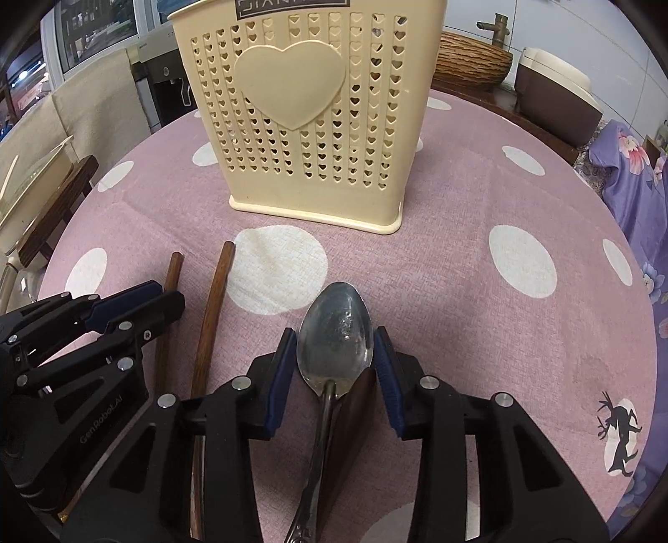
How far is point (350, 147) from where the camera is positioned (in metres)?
0.13

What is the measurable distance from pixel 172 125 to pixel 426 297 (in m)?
0.47

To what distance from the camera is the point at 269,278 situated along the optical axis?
0.496 ft

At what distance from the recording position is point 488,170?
227 millimetres

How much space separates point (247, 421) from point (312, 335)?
5.6cm

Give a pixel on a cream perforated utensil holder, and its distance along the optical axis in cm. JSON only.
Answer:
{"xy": [309, 105], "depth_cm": 10.7}

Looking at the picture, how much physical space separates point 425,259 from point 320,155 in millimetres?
92

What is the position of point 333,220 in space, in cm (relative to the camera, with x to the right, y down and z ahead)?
(-0.1, -3.3, 17.3)

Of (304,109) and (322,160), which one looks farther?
(322,160)

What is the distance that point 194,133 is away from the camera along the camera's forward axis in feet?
0.96

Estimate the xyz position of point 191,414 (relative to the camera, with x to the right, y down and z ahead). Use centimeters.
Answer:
(-4.6, 4.7, 6.3)

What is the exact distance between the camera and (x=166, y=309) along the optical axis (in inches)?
4.63

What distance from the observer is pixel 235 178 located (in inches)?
6.51

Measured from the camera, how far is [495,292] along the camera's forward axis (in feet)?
0.47

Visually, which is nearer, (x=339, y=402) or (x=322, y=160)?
(x=339, y=402)

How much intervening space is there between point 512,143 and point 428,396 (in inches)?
15.50

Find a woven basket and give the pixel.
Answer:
[472,59]

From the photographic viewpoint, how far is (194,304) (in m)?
0.14

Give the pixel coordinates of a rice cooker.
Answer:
(555,84)

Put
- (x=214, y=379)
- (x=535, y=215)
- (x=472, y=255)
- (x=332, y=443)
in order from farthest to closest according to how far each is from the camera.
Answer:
(x=535, y=215), (x=472, y=255), (x=214, y=379), (x=332, y=443)
